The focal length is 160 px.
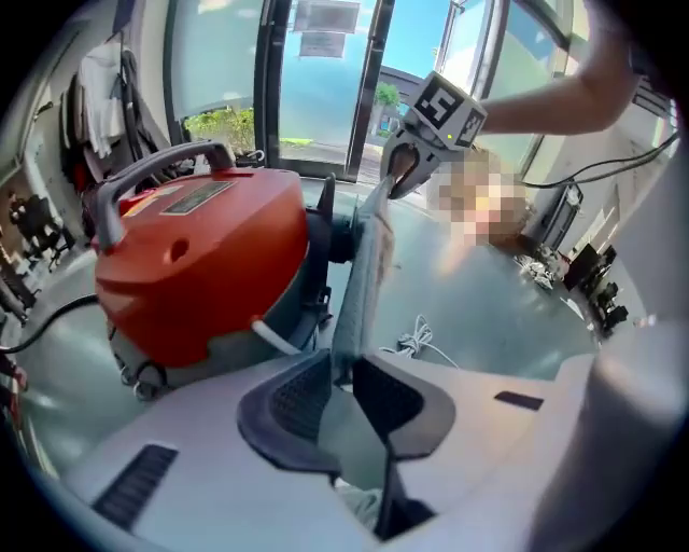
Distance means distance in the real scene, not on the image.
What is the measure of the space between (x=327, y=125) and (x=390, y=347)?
1496mm

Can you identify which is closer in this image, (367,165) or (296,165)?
(296,165)

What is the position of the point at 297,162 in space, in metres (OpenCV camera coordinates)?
(-0.387, -0.965, 1.210)

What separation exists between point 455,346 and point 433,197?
1.38m

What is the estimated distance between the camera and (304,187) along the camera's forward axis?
3.839ft

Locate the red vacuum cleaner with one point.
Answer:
(192, 253)

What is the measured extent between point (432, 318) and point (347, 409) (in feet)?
1.51

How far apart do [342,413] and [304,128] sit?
5.499ft

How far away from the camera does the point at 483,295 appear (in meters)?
0.75

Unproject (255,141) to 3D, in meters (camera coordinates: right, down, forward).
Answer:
(-0.725, -1.108, 1.035)

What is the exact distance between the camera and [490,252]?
1.07m

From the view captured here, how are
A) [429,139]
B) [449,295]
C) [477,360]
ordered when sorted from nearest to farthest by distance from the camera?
[429,139]
[477,360]
[449,295]

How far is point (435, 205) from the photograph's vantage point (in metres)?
1.39

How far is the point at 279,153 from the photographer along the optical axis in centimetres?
115.4

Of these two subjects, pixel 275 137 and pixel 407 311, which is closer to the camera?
pixel 407 311

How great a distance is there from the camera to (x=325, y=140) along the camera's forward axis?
1.08m

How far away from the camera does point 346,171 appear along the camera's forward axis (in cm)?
127.7

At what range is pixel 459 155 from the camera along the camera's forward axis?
163 millimetres
